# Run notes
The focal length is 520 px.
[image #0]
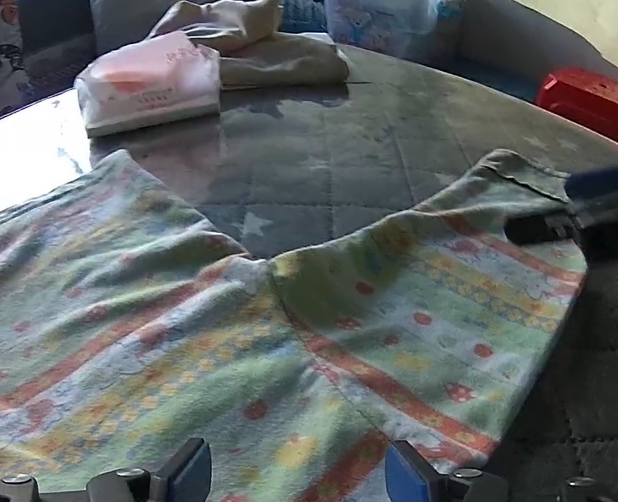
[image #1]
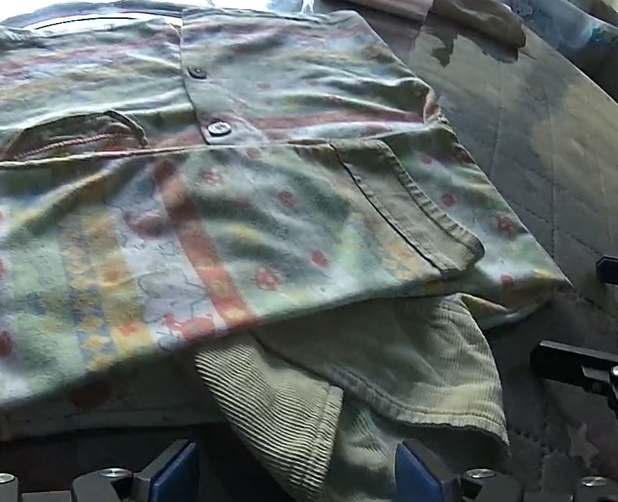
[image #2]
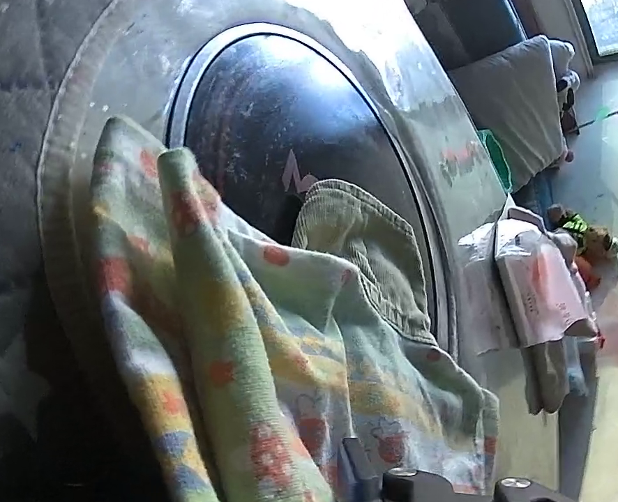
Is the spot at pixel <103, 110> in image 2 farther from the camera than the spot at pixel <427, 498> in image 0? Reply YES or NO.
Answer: YES
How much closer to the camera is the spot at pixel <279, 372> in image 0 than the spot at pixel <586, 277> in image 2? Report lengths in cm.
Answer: 166.3 cm
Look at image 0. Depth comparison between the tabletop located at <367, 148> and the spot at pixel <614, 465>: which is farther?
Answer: the tabletop located at <367, 148>
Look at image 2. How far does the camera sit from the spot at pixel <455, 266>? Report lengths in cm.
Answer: approx. 39.6 cm
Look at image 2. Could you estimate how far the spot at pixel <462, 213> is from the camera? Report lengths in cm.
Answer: approx. 45.0 cm
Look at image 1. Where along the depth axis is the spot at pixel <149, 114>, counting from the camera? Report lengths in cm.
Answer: approx. 28.0 cm
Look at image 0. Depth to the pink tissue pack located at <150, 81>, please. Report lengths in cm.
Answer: approx. 41.6 cm
